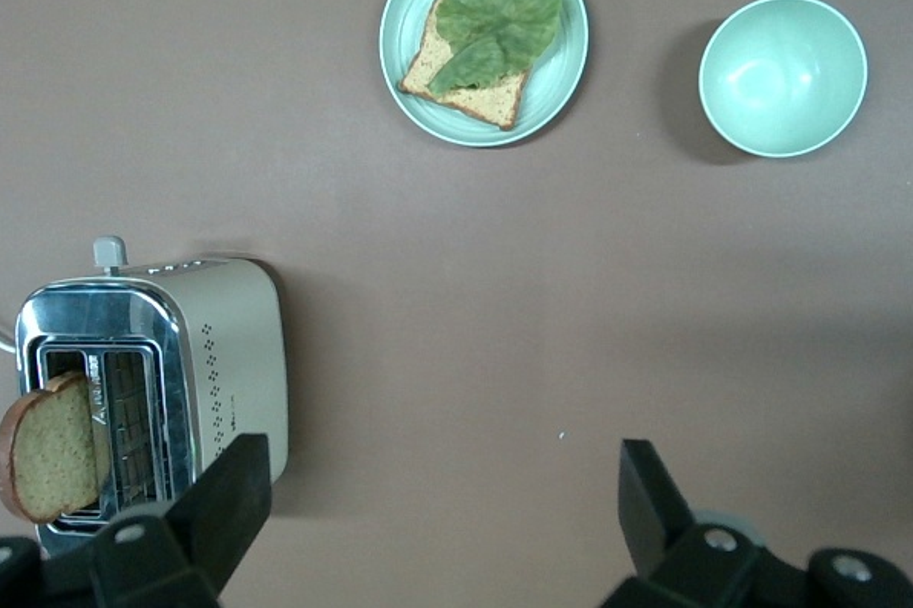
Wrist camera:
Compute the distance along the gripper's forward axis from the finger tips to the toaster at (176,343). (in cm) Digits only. 29
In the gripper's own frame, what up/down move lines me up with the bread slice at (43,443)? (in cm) down 11
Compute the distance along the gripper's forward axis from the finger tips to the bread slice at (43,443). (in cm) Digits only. 28
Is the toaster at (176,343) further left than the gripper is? Yes.
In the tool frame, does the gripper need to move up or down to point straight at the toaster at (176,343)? down
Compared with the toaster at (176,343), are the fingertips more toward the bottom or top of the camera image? Bottom.
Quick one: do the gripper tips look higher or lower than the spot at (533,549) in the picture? Higher.
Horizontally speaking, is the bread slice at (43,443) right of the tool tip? No.
